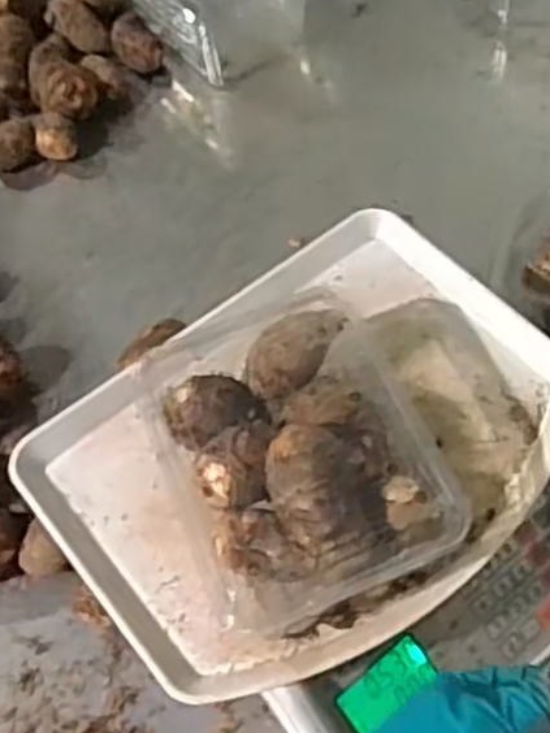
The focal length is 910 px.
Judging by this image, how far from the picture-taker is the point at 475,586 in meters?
0.53

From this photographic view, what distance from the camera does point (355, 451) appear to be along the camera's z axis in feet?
1.57

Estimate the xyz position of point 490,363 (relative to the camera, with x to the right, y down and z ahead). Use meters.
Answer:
(0.133, -0.002, 0.553)

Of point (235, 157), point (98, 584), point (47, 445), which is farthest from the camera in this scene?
point (235, 157)

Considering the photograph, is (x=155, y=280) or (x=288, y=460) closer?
(x=288, y=460)

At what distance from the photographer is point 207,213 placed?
0.79 meters

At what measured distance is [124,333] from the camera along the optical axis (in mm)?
734

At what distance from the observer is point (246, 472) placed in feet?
1.55

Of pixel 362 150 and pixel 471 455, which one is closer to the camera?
pixel 471 455

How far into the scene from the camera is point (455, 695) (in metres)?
0.35

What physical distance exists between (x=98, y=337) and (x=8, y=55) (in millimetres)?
311

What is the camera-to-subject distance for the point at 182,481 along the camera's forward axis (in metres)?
0.50

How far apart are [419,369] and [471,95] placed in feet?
1.30

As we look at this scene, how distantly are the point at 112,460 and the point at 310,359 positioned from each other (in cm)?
13.8

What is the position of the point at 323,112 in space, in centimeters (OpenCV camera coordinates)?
(4.6, -23.9, 86.2)

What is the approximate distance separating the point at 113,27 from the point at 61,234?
24.1 centimetres

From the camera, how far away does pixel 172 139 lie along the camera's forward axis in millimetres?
870

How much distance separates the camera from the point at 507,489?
0.51m

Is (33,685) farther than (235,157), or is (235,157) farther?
(235,157)

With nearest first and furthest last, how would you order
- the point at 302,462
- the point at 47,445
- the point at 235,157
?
1. the point at 302,462
2. the point at 47,445
3. the point at 235,157

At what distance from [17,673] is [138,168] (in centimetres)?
44.4

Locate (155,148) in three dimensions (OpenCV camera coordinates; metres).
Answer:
(-0.109, -0.201, 0.856)

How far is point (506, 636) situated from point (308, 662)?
136mm
